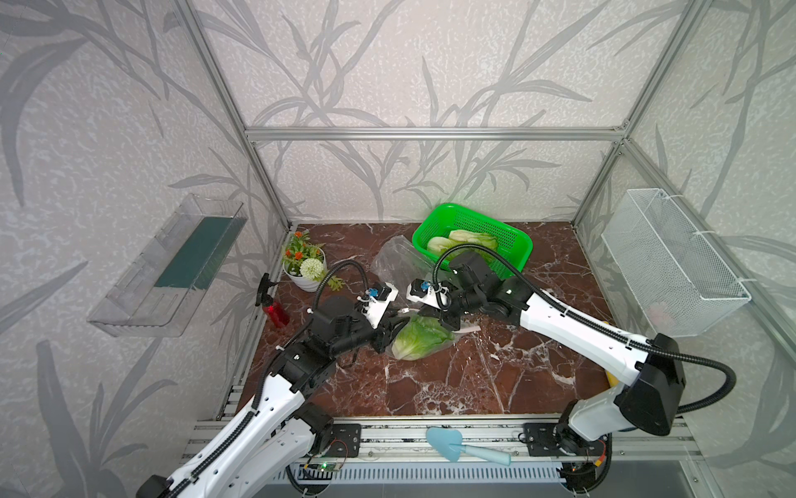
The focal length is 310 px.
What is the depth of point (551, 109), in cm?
92.6
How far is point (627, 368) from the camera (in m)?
0.430
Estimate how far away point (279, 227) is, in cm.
123.7
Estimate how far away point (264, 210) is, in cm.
112.6
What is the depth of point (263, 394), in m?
0.483
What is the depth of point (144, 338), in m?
0.638
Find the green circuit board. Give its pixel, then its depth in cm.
(321, 467), 71.6 cm
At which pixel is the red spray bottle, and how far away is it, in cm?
(279, 317), 91.6 cm
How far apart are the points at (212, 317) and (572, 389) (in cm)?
101.0
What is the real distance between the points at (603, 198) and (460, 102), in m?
0.635
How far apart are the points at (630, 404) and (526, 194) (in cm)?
86.1
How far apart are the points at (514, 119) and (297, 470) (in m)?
1.115
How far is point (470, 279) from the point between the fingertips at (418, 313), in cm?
20.2
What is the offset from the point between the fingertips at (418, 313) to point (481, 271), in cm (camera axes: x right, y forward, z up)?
12.0, -15.5, 11.4
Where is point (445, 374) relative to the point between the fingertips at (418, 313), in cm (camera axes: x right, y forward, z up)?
7.6, 11.9, -19.5
